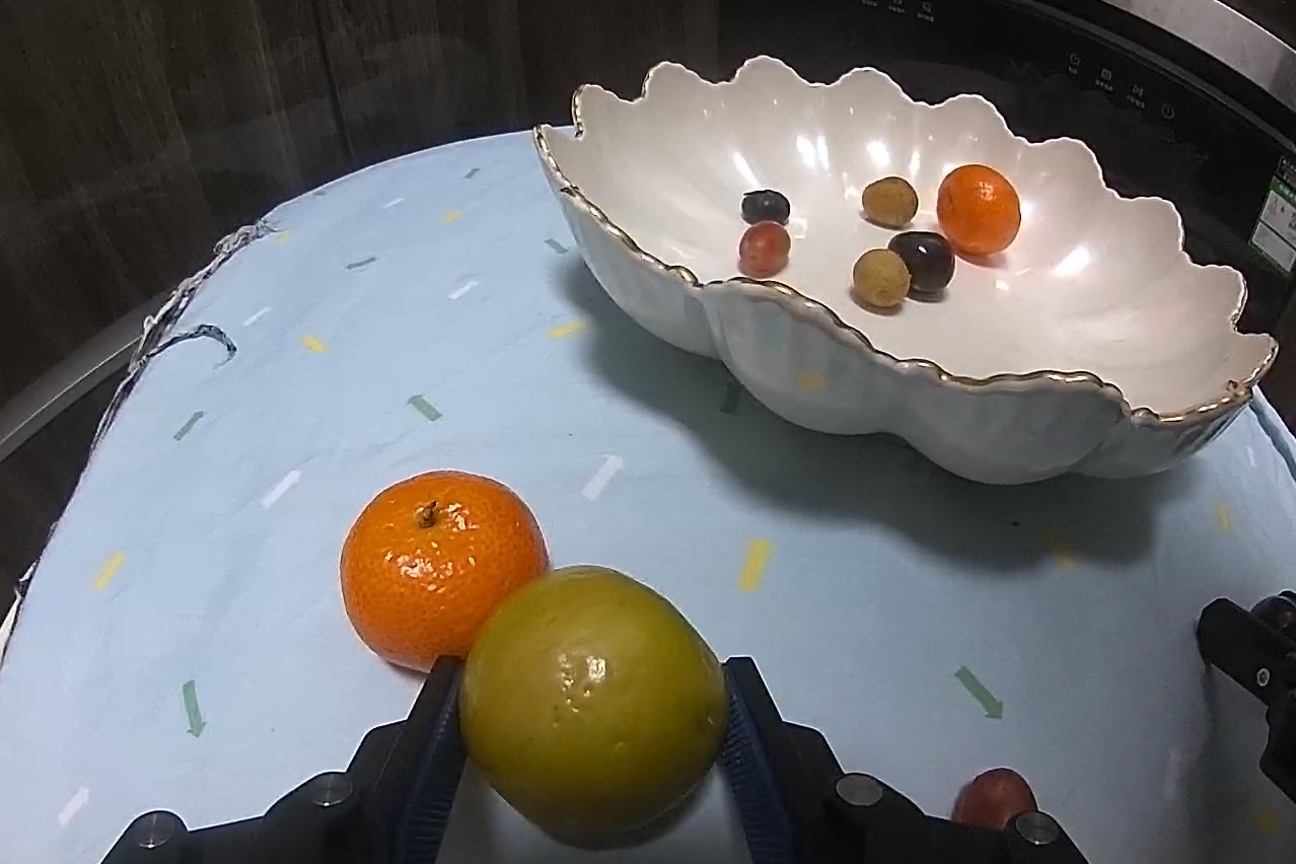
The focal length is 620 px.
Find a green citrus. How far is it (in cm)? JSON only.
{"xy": [591, 705], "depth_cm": 9.0}
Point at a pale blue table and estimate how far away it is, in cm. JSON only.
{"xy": [855, 617], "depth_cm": 13.9}
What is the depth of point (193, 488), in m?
0.18
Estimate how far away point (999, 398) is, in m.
0.10
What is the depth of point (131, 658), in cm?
13.8
